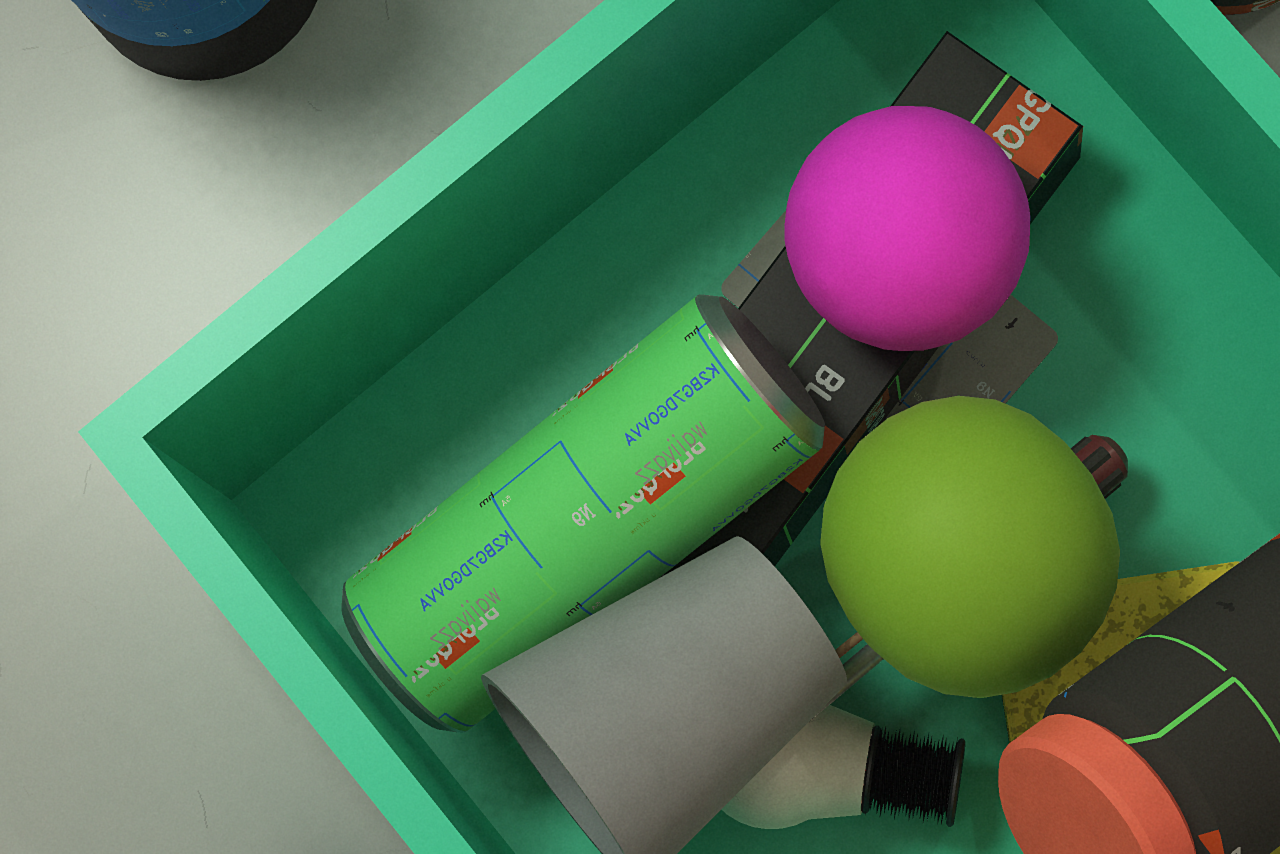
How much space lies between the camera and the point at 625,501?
3.240 ft

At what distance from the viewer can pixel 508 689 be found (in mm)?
971

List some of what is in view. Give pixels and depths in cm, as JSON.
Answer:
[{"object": "cup", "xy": [669, 698], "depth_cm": 96.5}, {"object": "bulb", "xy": [849, 775], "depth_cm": 103.2}]

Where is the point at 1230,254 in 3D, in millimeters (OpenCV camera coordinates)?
(171, -50, 1080)

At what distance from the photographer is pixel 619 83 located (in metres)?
1.016

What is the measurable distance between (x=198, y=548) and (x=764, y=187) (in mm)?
220

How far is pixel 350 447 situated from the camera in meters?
1.095

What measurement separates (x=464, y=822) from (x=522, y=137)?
183 mm

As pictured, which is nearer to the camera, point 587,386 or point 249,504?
point 587,386

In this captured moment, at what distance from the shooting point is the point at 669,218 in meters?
1.098

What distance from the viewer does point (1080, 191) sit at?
108.8 centimetres

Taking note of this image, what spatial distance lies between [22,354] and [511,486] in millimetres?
192

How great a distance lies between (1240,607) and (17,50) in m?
0.417

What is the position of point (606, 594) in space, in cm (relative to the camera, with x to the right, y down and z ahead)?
(-0.9, 4.5, 100.1)

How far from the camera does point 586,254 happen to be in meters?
1.098

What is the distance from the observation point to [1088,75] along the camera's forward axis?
109.3 centimetres

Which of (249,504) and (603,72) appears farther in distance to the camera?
(249,504)
